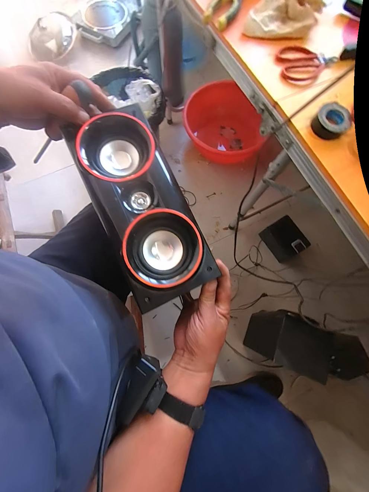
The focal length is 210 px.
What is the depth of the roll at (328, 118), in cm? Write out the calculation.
Edges: (310, 121), (351, 121)
Real size ≈ 6.3 cm
Apparent size = 351 − 310 = 41 px
Distance from the camera = focal length × real size / apparent size = 210 × 6.3 / 41 = 32.3 cm
